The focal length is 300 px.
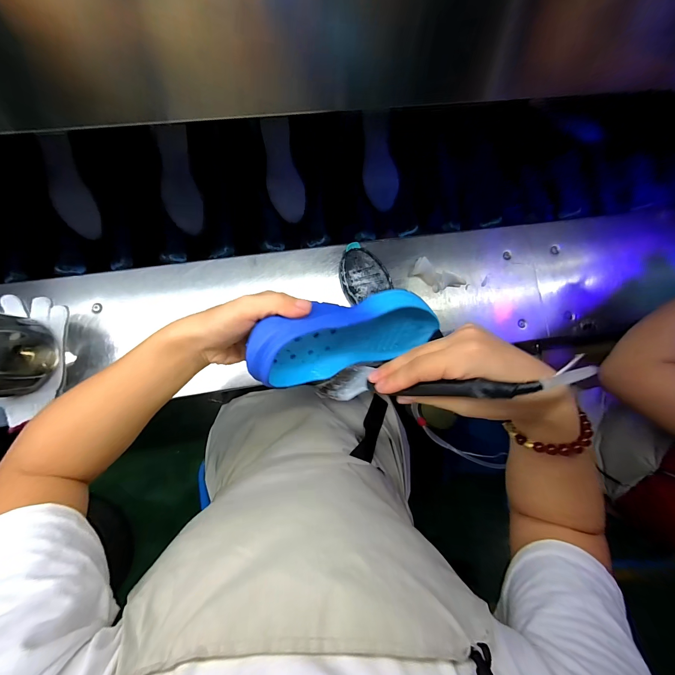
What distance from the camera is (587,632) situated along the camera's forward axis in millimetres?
192

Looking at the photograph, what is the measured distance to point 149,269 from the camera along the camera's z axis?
21.08 inches

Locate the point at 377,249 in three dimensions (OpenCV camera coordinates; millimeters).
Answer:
(77, -172, 591)

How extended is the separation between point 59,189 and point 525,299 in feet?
2.937

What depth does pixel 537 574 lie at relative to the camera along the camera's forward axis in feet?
0.768

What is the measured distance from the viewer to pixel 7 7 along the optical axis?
356 mm

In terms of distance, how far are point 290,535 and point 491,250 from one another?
2.014ft

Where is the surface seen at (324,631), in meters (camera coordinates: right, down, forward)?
(-0.007, 0.158, 0.164)

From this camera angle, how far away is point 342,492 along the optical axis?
279 mm

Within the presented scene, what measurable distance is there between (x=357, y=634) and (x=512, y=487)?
22.7cm

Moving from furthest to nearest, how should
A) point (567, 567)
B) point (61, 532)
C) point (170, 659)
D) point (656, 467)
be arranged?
point (656, 467) > point (567, 567) > point (61, 532) > point (170, 659)

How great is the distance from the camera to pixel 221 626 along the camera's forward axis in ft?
0.533

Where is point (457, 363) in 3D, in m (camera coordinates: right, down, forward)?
(0.081, 0.018, 0.204)

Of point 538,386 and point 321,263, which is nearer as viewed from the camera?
point 538,386

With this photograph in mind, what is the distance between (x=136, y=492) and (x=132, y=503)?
0.035m

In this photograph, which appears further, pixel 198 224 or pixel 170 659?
pixel 198 224

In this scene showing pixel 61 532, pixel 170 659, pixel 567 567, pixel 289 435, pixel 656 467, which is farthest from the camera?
pixel 656 467

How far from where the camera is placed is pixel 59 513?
215mm

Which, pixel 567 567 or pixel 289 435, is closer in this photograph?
pixel 567 567

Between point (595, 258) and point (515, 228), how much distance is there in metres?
0.272

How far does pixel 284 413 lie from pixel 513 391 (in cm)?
35.6

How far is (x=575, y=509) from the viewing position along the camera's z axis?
0.268 metres

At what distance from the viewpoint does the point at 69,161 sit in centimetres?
52.2
